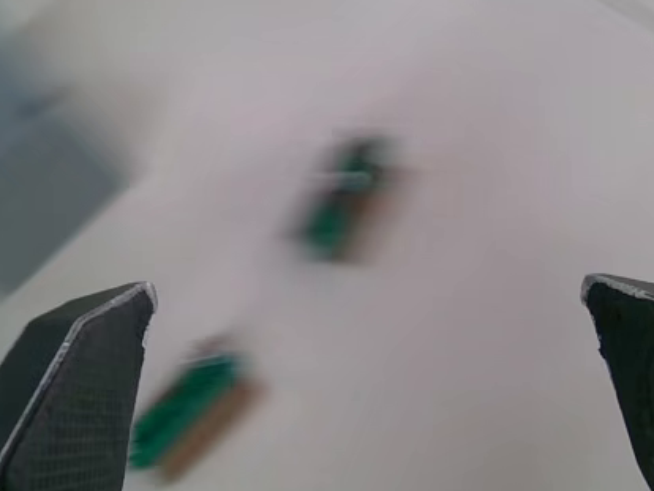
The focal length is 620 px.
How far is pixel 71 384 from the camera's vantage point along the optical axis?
0.070 metres

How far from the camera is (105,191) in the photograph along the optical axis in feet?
0.772

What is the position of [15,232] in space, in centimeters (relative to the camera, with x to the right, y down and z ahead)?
(-10.9, -0.4, 21.5)

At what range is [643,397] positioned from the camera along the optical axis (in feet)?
0.276

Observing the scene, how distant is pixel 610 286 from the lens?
0.095 metres

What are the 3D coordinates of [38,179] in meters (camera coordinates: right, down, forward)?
(-0.095, -0.022, 0.204)

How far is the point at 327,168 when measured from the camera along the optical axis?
0.742 feet

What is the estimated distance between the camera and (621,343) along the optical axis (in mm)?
91

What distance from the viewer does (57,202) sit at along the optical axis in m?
0.219

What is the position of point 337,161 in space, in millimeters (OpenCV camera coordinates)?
(4, -31, 226)

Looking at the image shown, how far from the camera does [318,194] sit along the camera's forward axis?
0.224 metres

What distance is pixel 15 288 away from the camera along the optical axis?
238 millimetres

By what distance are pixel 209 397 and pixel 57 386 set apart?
0.146 m
